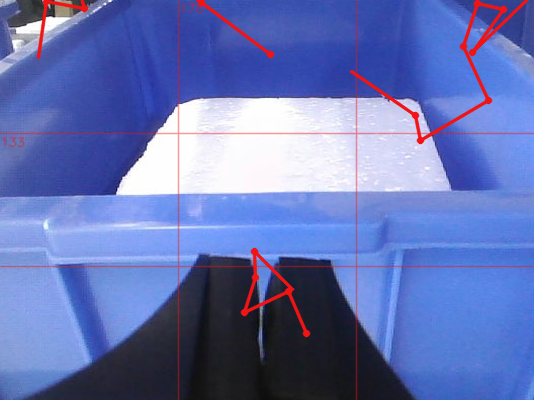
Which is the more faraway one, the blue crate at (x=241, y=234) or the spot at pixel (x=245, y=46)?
The spot at pixel (x=245, y=46), by depth.
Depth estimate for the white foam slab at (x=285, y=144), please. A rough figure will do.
Depth: 42 centimetres.
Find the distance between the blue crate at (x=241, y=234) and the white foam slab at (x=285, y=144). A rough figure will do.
Estimated: 26 centimetres.
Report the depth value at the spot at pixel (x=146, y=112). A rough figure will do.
The spot at pixel (x=146, y=112) sits about 61 centimetres away.
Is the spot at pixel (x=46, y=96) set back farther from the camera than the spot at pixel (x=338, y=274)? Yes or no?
Yes.
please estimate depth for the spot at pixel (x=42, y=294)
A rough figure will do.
22 centimetres, roughly.
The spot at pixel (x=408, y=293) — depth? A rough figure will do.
21 centimetres, roughly.
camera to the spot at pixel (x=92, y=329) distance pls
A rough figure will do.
About 23 centimetres from the camera.
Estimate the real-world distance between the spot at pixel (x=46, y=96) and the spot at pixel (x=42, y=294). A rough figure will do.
That's roughly 20 centimetres.
